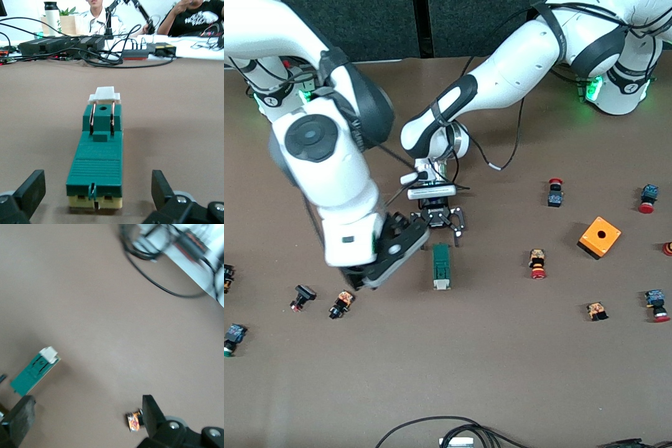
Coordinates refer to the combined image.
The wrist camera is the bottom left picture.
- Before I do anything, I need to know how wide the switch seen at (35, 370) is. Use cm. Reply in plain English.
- The real-world width of the switch seen at (35, 370) is close to 4.4 cm.
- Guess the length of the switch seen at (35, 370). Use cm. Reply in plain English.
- The longest side of the switch seen at (35, 370) is approximately 13.2 cm.
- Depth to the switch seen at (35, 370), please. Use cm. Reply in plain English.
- The photo places the switch seen at (35, 370) at a depth of 42.3 cm.
